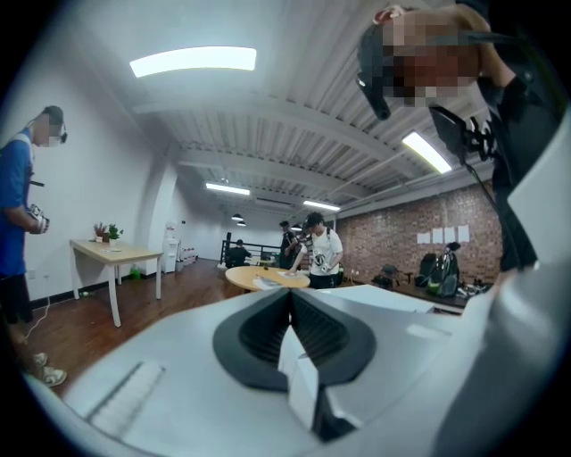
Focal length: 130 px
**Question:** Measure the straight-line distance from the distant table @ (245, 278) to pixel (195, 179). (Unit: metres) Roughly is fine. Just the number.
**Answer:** 3.52

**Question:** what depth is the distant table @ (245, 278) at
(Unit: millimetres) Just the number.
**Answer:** 1260

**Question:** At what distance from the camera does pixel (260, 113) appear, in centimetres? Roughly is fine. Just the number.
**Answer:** 133

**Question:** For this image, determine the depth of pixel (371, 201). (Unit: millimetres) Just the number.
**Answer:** 3449

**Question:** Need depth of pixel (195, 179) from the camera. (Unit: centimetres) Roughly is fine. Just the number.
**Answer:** 337

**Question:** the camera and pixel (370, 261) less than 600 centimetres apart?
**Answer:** yes

